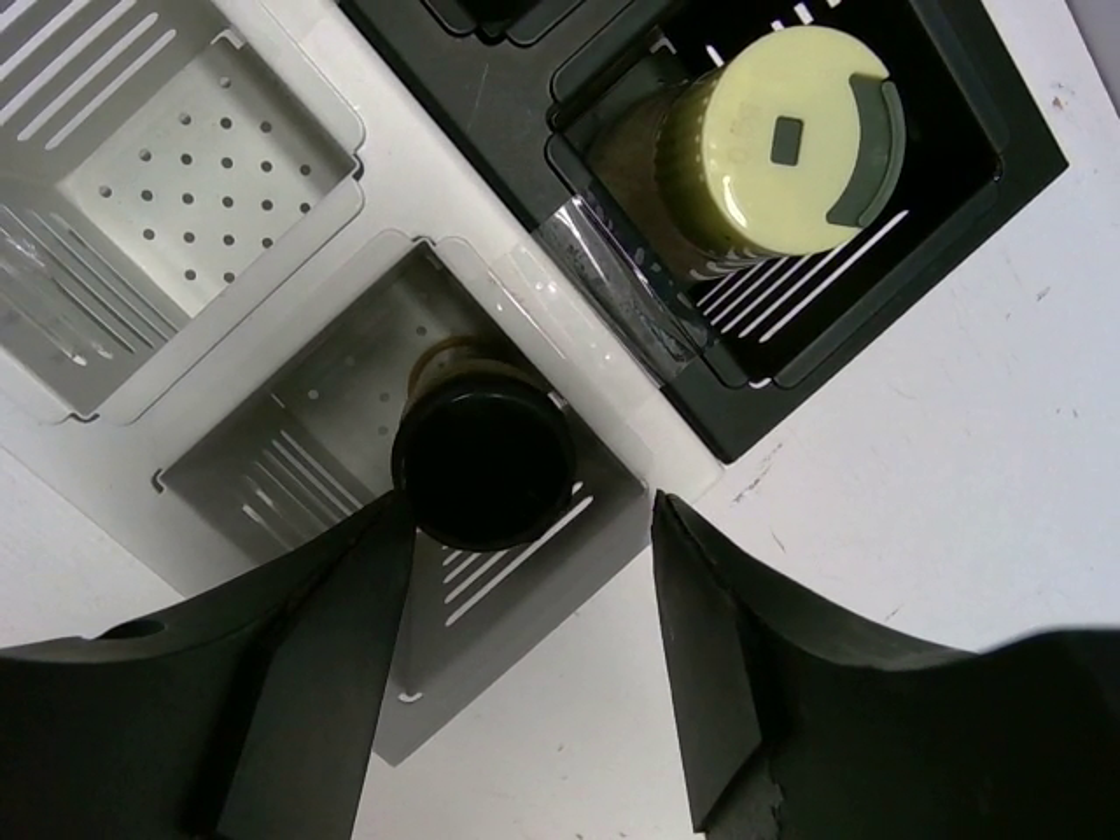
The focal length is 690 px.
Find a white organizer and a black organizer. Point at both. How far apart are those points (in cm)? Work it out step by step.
White organizer: at (216, 445), depth ≈ 15.4 cm
Black organizer: at (522, 79), depth ≈ 13.4 cm
Gap across the image ≈ 10.1 cm
Depth gap = 15.4 - 13.4 = 2.0 cm
Distance = sqrt(gap across the image^2 + depth gap^2) = sqrt(10.1^2 + 2.0^2) = 10.3 cm
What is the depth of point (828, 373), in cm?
16.0
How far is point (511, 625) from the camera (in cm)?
16.0
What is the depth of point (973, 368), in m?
0.313
